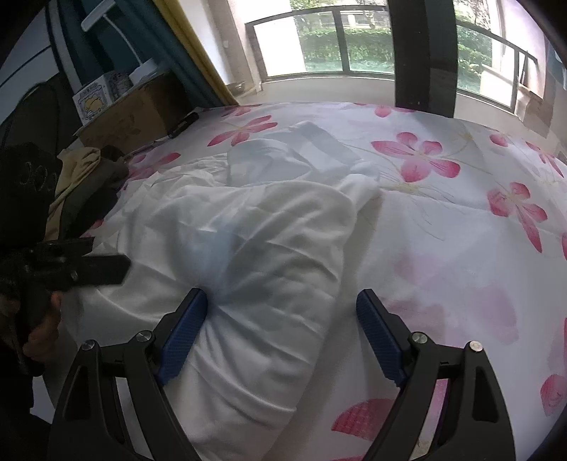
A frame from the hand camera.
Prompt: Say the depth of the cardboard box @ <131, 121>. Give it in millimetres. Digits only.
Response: 342

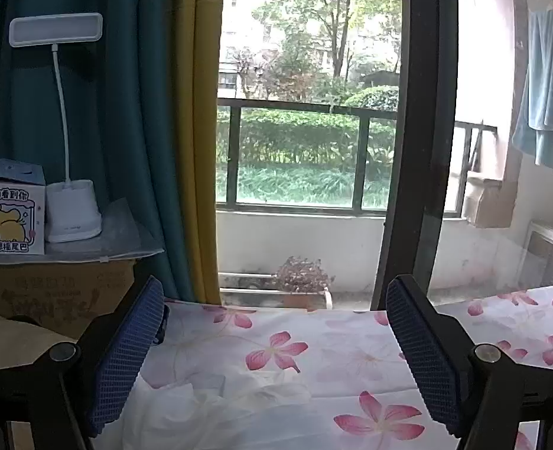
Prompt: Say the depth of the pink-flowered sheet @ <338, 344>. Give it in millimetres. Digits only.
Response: 559

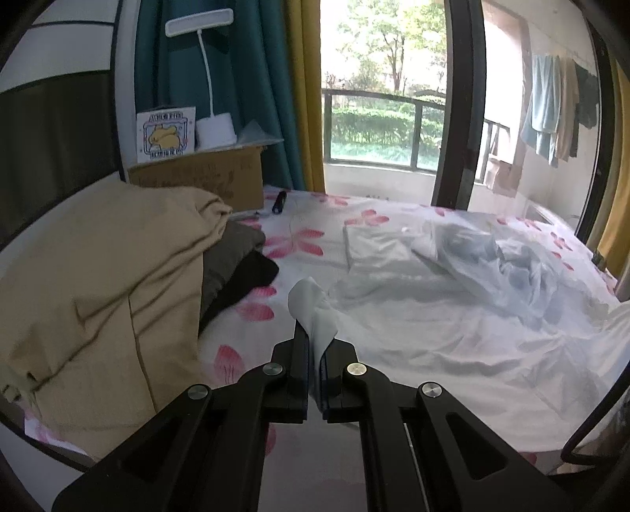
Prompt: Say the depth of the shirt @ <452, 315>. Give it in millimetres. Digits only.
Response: 252

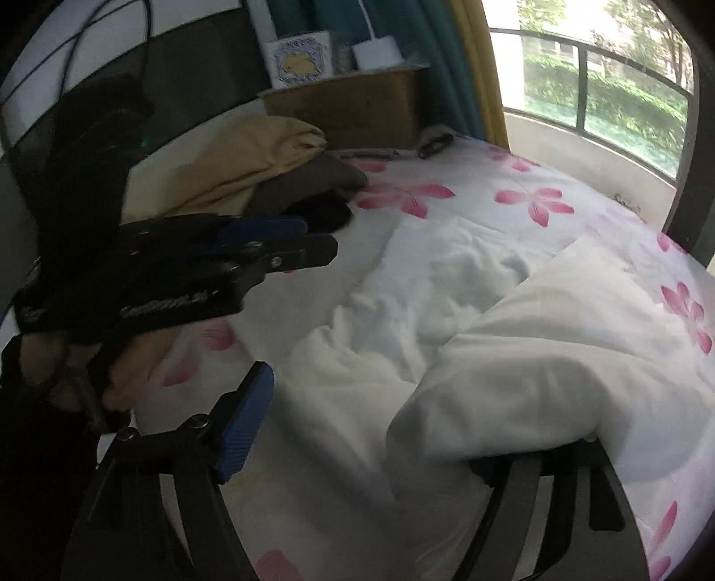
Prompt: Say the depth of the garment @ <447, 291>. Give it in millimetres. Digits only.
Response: 199

